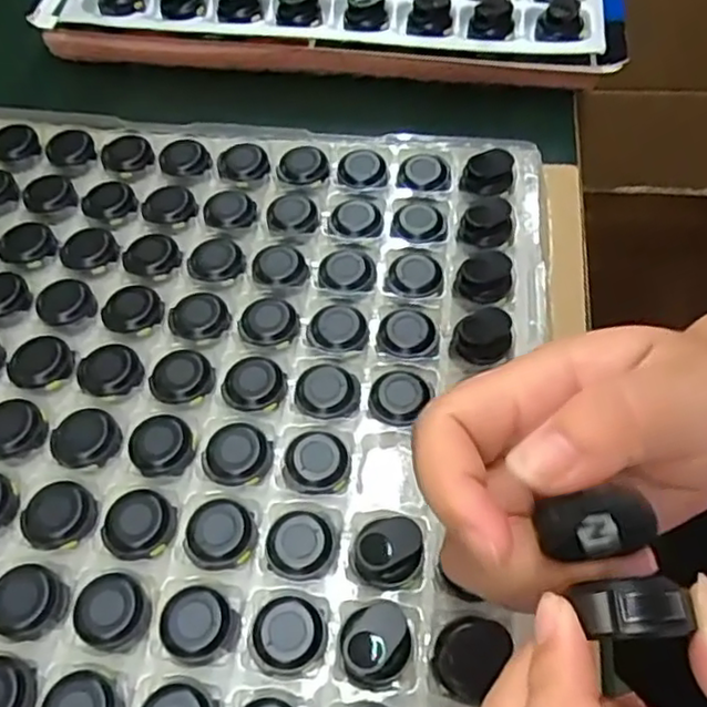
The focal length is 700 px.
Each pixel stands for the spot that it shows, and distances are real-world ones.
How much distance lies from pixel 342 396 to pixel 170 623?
0.407 ft

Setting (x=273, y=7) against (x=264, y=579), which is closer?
(x=264, y=579)

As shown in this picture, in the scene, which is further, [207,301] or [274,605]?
[207,301]

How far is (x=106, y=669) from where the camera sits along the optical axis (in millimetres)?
277

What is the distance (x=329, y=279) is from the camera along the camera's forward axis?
14.84 inches

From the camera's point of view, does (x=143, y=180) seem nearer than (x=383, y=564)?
No

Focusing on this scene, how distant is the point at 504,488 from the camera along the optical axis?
192 millimetres

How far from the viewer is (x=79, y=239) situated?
0.397 meters

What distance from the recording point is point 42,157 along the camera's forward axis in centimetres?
43.0

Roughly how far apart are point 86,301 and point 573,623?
11.90 inches

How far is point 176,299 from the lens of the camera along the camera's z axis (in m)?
0.374

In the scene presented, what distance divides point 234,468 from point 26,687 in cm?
11.6

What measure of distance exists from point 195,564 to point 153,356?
11.1 cm

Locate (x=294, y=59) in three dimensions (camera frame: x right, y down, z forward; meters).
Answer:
(-0.040, -0.198, 0.471)

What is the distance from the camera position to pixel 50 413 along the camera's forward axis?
1.109 ft

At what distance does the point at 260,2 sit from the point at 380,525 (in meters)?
0.362

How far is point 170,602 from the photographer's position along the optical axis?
11.37 inches

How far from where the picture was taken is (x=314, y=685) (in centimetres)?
27.3

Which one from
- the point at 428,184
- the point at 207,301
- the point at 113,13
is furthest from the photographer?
the point at 113,13

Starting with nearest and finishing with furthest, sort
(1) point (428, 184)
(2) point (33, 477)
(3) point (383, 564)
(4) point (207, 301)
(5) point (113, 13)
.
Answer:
(3) point (383, 564), (2) point (33, 477), (4) point (207, 301), (1) point (428, 184), (5) point (113, 13)

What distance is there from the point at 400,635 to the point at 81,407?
0.606 ft

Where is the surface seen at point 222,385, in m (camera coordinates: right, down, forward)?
(-0.064, 0.015, 0.344)

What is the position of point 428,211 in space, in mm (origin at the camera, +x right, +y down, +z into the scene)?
(42, -80, 396)
